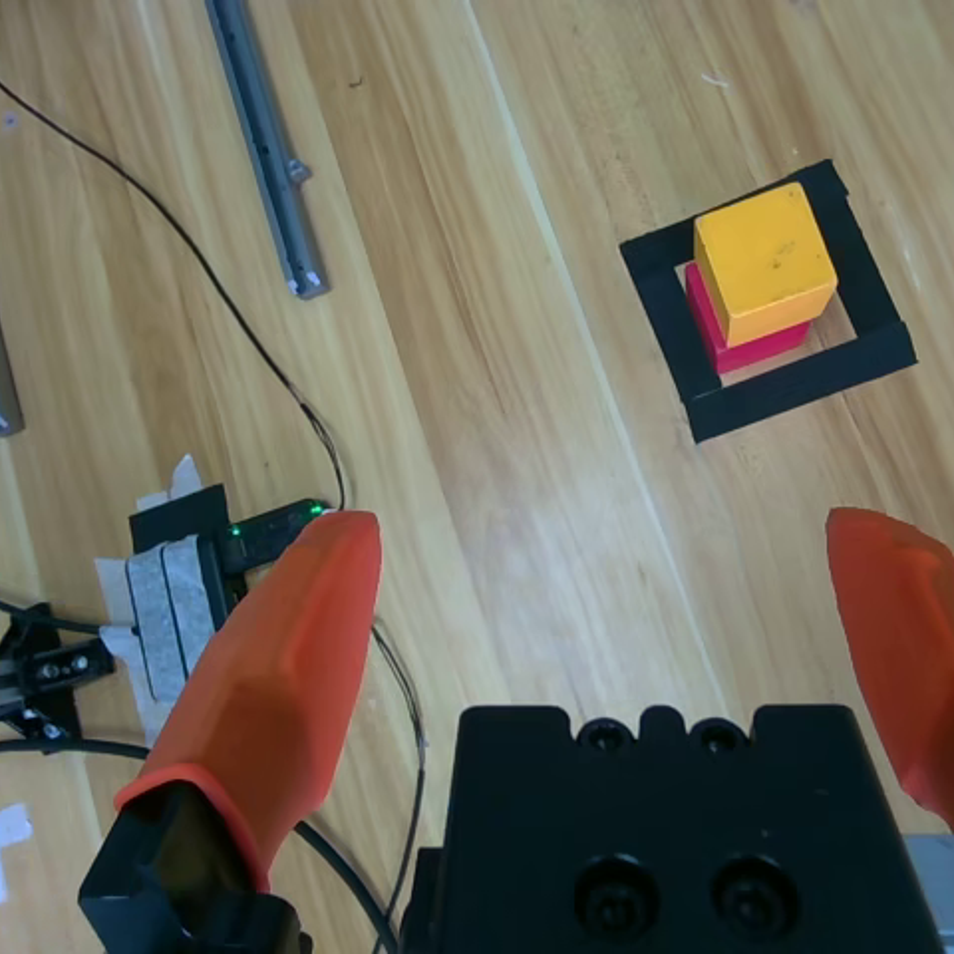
> How broad is the yellow block at (762, 257)? Give it in millimeters.
42
> Which one is more distant from the lens: the yellow block at (762, 257) or the red block at (726, 358)?
red block
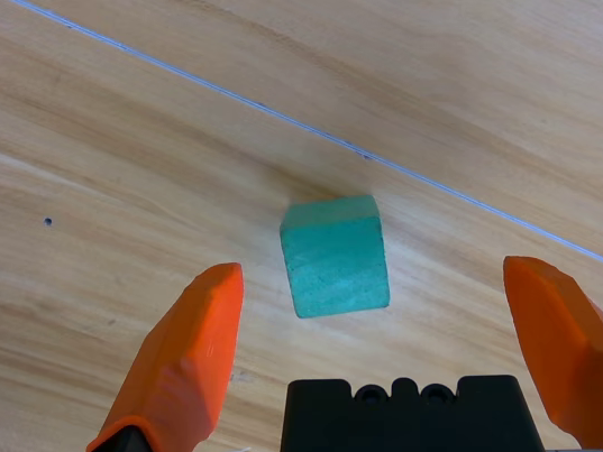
> How broad is the green block at (331, 238)? Give it in millimeters.
40
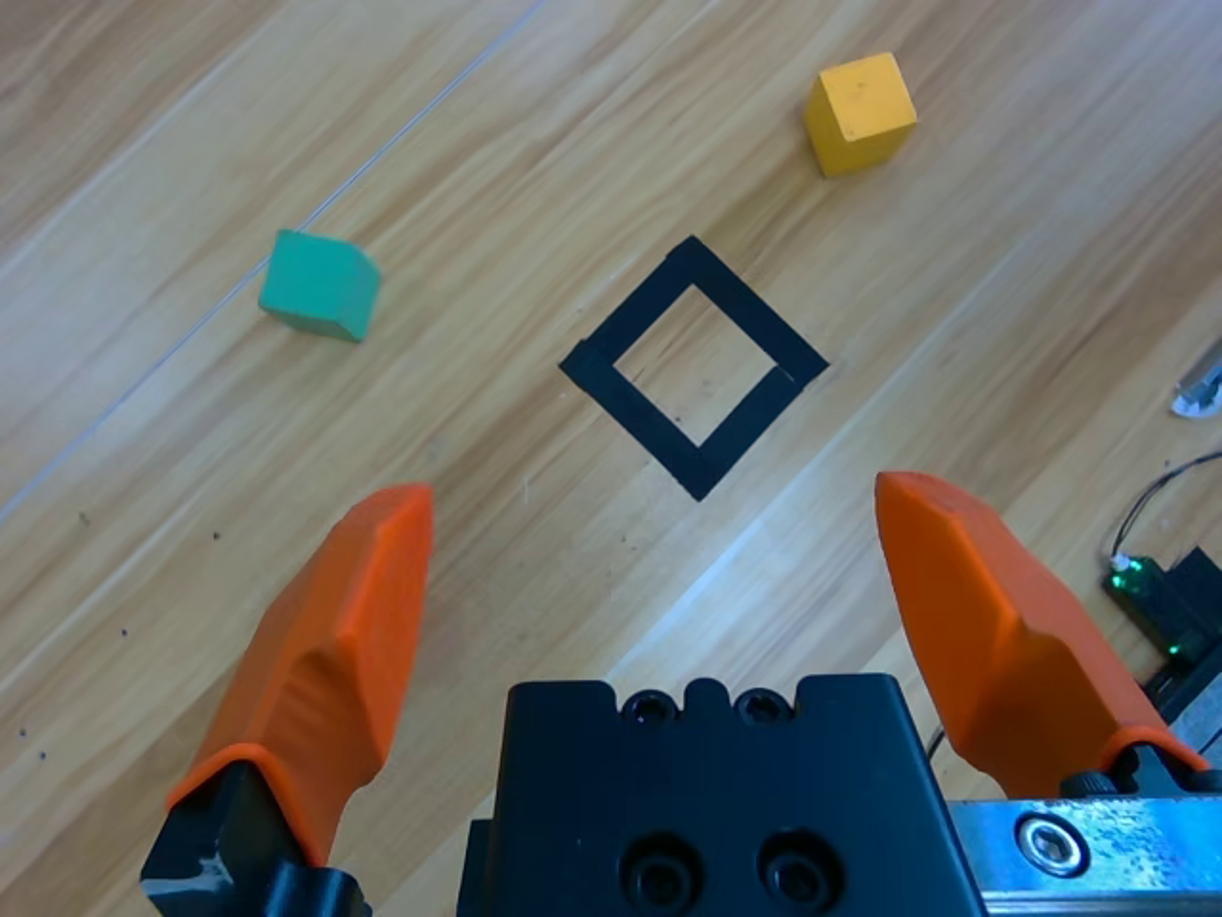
> How broad is the yellow cube at (860, 109)? Give it in millimeters.
52
